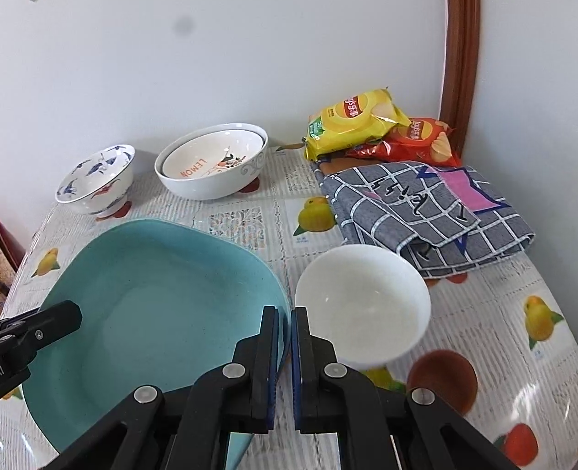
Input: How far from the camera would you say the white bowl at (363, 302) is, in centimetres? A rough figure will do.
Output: 29 cm.
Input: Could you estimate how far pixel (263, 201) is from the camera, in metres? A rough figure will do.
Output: 0.43 m.
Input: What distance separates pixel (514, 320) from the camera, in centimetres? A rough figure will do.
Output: 25 cm.
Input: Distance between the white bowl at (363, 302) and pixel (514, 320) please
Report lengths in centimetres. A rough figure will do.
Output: 20 cm.
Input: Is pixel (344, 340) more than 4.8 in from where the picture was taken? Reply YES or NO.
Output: YES.
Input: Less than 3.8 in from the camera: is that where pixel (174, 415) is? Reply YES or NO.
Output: YES.
